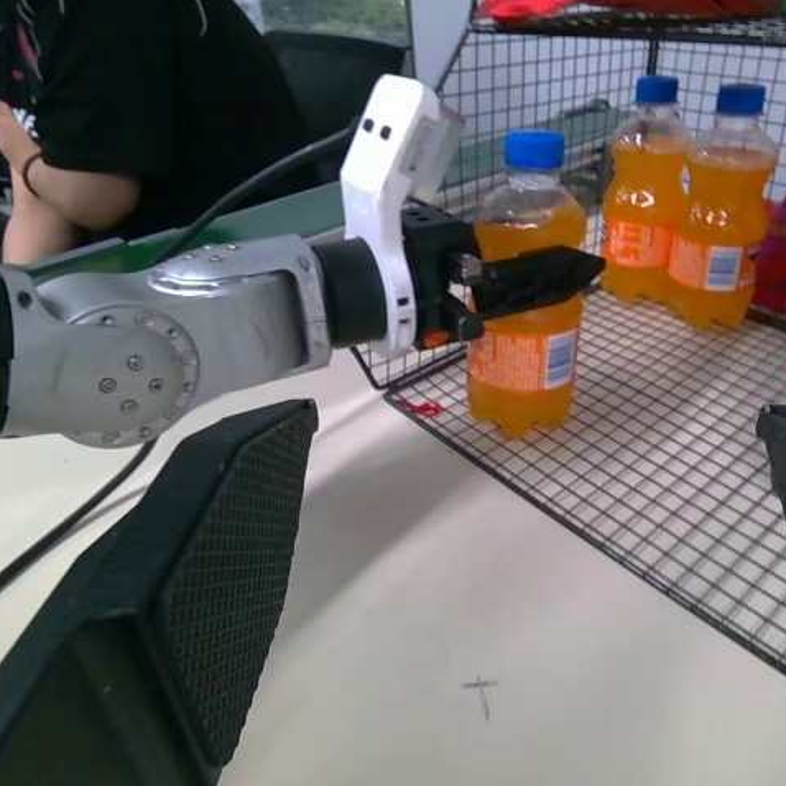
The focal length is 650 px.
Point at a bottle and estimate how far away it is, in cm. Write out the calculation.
Location: (732, 160)
Edge pixels: (705, 324), (745, 84)
Apparent size = √((745 − 705)² + (324 − 84)²) = 243 px
Real size ≈ 15.6 cm
Distance from the camera = focal length × real size / apparent size = 650 × 15.6 / 243 = 41.7 cm
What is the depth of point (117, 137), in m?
0.777
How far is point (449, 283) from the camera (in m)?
0.290
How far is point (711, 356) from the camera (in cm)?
44.2
